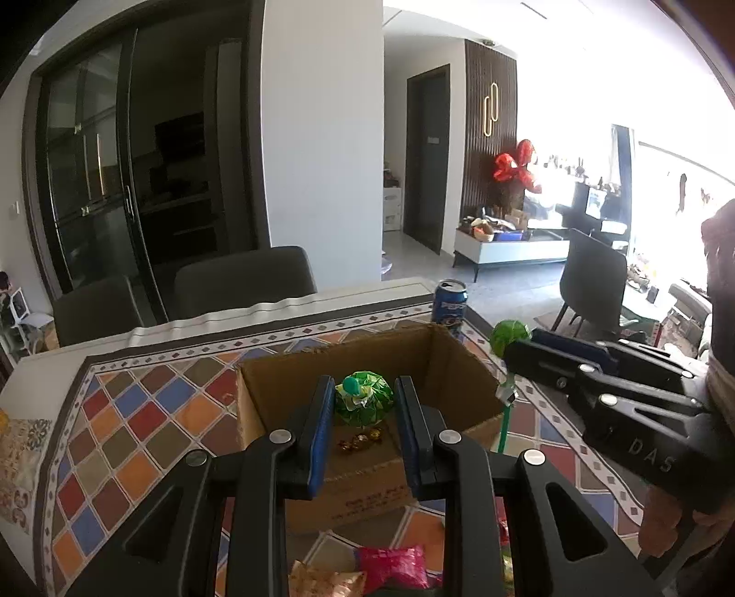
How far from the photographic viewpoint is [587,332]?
5.330 feet

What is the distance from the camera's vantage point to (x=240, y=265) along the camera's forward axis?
64.8 centimetres

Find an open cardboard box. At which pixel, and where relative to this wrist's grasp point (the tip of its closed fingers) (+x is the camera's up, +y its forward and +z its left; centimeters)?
(336, 356), offset (-1.2, 16.4, 2.9)

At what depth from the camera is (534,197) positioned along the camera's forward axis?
2462mm

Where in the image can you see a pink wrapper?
(395,568)

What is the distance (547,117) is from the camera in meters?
2.026

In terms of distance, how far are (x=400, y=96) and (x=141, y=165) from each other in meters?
3.263

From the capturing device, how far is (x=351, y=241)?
1.452m

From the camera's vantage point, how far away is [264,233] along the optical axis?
4.148 ft

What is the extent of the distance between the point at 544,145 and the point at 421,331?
320.6 cm

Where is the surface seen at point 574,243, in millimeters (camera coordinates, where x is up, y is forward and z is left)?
(329, 1044, -1006)

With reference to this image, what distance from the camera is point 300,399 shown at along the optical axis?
310 millimetres

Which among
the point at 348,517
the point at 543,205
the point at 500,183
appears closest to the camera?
the point at 348,517

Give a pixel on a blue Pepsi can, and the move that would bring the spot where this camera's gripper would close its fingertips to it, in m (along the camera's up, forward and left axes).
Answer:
(450, 310), offset (0.039, 0.356, -0.155)

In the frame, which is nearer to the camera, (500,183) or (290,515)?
(290,515)

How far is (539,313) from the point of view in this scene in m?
1.955

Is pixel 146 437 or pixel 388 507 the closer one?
pixel 388 507

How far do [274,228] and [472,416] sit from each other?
49.00 inches

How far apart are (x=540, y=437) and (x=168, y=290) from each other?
2.871 meters

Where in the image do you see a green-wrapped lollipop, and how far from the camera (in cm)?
(363, 397), 10.7 cm

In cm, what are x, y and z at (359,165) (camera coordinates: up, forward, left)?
(71.9, 124.8, 2.2)
